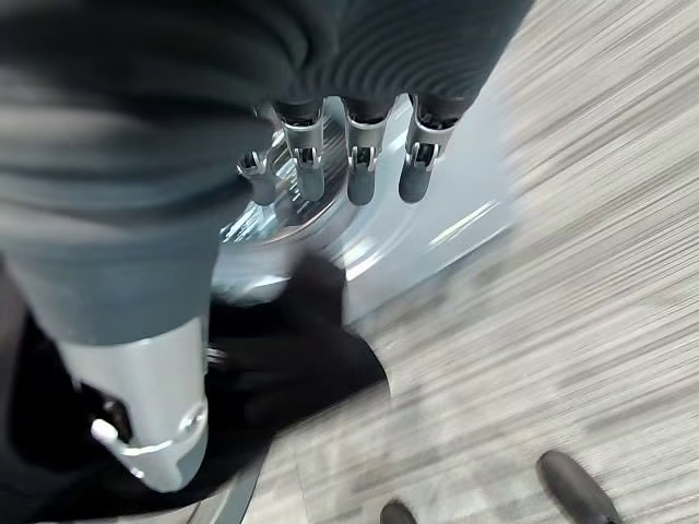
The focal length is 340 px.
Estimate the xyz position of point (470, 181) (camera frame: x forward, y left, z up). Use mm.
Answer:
(495, -198, 141)

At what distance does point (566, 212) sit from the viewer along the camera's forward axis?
2.114 feet

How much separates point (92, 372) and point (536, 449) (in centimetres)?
65.9

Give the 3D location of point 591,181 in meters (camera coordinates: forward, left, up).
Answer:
(0.640, -0.482, 0.182)

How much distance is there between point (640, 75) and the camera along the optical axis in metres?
0.651

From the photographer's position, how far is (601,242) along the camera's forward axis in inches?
23.52

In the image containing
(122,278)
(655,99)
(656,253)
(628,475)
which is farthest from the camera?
(655,99)

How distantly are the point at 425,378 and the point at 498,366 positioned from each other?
13.6 cm

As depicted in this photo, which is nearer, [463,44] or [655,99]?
[463,44]

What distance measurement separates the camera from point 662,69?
0.632 m

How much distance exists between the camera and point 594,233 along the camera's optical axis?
0.608 meters

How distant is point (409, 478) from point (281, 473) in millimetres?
313

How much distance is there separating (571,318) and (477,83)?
627mm

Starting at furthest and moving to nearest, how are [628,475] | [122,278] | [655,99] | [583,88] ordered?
1. [583,88]
2. [655,99]
3. [628,475]
4. [122,278]

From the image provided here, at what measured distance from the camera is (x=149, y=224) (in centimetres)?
6.3

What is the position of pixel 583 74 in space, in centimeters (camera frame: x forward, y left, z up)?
(71.2, -52.4, 42.7)

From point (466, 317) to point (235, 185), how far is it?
674 millimetres

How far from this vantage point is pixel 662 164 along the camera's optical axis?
587 mm

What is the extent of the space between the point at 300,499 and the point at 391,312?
44.8 centimetres

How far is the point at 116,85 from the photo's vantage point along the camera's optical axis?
51 mm

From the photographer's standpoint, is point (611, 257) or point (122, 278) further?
point (611, 257)

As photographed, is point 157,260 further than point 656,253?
No

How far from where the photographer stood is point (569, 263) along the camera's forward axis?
0.613 metres
